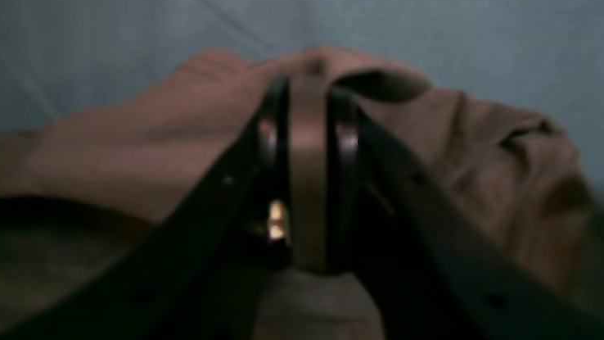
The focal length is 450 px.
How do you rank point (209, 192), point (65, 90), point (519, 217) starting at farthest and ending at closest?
point (65, 90) → point (519, 217) → point (209, 192)

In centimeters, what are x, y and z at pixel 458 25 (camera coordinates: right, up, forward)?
(7.2, 6.6, 19.7)

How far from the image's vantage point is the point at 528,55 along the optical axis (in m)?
0.19

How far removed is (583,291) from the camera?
0.595ft

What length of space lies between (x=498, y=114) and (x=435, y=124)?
0.089 ft

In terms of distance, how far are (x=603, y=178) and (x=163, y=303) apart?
0.604 ft

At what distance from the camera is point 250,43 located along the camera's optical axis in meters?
0.25

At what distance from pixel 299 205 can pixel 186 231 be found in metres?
0.03

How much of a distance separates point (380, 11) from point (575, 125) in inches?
3.97

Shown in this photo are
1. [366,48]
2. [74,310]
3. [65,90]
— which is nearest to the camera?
[74,310]

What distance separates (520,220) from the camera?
169mm

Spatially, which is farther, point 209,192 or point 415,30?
point 415,30

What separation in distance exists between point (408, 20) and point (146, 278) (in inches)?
7.16

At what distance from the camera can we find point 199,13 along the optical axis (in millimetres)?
259

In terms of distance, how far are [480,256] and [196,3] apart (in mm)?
241

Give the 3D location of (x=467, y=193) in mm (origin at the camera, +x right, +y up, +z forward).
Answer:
(63, -9, 169)

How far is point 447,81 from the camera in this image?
0.657 feet

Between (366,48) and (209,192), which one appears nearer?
(209,192)

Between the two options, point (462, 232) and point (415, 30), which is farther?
point (415, 30)

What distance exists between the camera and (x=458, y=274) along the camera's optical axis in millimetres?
62

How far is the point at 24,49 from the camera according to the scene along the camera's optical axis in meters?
0.32

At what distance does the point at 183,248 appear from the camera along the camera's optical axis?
0.07m

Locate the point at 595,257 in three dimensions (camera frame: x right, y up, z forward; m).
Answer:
(0.119, -0.035, 0.180)
